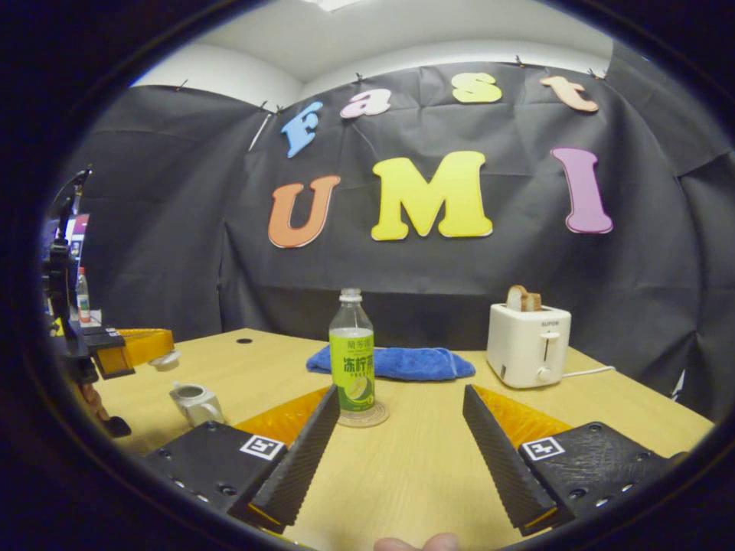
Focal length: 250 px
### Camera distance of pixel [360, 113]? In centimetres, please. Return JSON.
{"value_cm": 87.9}

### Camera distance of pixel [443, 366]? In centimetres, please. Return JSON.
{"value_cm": 47.8}

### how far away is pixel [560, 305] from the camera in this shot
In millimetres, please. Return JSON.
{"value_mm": 483}

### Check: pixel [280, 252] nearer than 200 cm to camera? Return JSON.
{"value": true}

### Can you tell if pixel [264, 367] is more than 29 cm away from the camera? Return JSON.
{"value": true}

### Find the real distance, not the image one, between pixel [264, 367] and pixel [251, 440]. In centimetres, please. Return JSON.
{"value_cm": 51.7}

